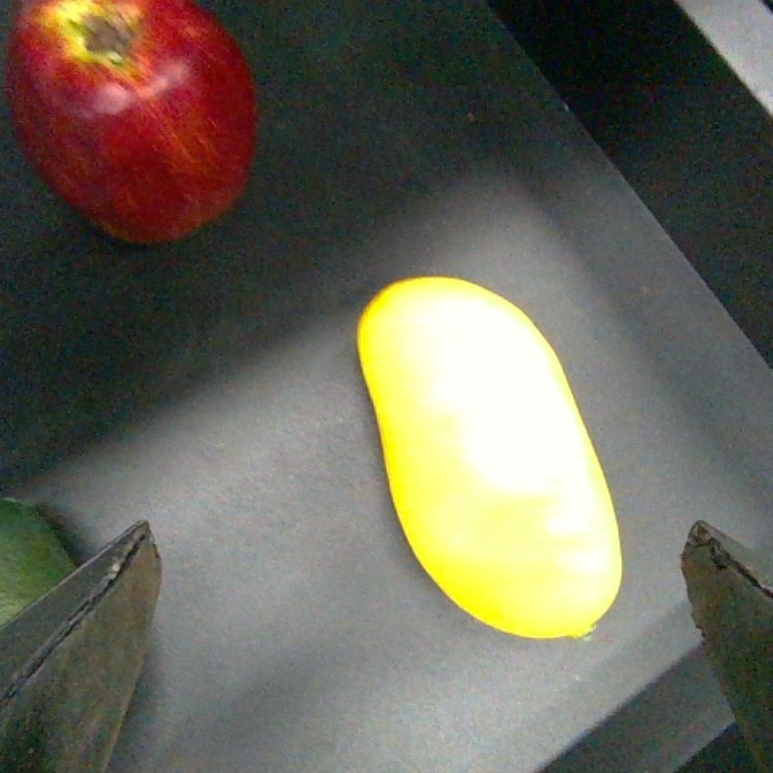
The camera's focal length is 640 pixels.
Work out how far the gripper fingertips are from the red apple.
0.138 m.

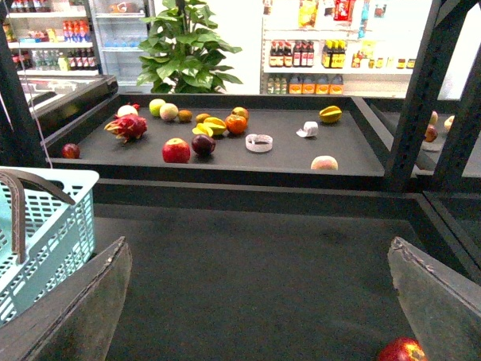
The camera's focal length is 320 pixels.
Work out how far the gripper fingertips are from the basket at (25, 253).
0.434 m.

